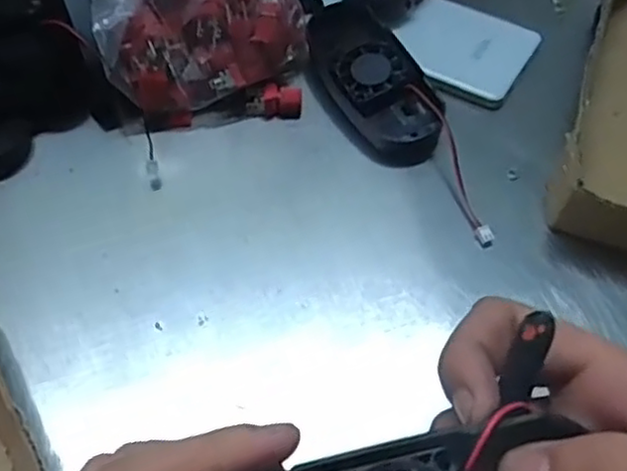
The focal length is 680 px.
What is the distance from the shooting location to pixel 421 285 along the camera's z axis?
1.112ft

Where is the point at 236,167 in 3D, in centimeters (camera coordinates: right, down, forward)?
(-4.4, -3.9, 38.8)

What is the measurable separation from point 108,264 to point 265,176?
100mm

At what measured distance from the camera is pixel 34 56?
387mm

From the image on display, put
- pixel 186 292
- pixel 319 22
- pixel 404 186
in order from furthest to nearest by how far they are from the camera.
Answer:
pixel 319 22 → pixel 404 186 → pixel 186 292

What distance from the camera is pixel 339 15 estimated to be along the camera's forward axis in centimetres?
45.2

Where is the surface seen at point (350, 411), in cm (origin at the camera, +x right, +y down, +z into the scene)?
(1.6, 7.7, 29.9)

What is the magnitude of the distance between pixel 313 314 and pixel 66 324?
0.117 m

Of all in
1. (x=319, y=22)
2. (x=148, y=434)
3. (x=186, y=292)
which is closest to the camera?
(x=148, y=434)

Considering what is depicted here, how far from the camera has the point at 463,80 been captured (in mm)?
422

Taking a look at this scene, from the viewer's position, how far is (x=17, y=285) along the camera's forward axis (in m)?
0.326

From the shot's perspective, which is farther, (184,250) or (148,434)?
(184,250)

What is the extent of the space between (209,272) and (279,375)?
0.066 m

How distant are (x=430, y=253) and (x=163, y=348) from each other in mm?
141

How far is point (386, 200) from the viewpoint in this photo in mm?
370

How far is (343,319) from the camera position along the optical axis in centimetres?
32.6

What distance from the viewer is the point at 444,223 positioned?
0.361m

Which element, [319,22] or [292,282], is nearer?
[292,282]

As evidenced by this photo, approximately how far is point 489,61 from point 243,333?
9.27 inches

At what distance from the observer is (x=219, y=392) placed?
301 mm

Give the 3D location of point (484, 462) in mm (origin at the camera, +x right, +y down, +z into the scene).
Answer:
(46, 62, 187)

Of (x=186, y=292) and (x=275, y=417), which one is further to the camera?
(x=186, y=292)

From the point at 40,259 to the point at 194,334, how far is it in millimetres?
93
